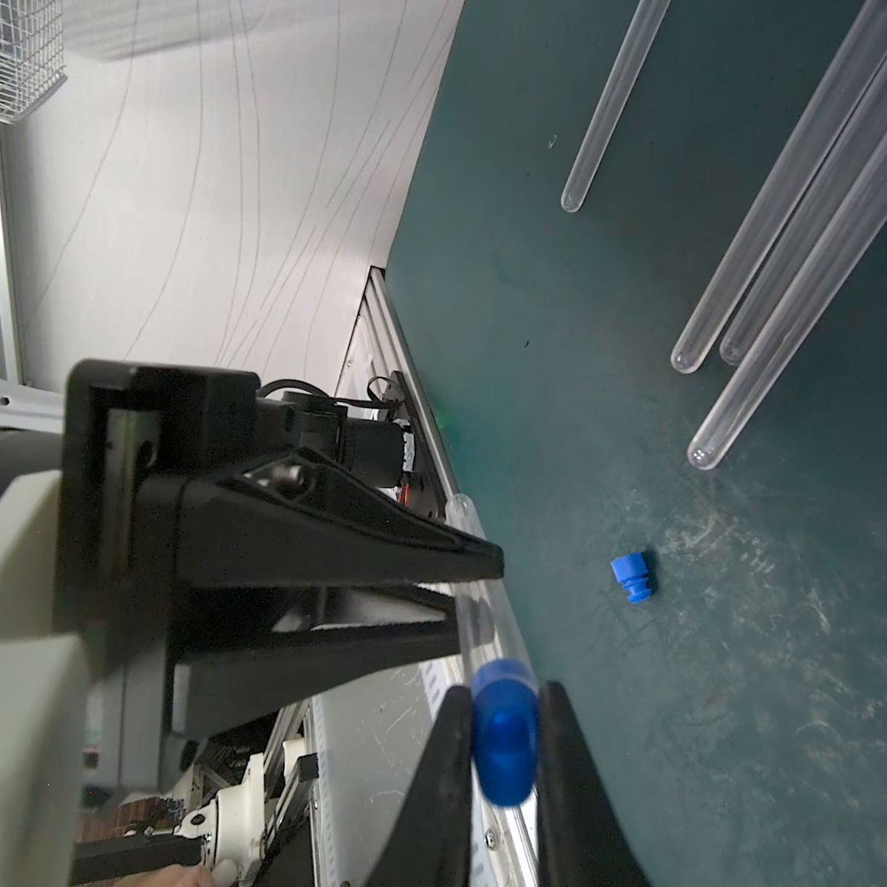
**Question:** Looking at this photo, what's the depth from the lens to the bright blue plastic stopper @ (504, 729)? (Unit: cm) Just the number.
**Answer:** 8.2

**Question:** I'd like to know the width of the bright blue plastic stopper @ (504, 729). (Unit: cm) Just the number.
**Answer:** 1.1

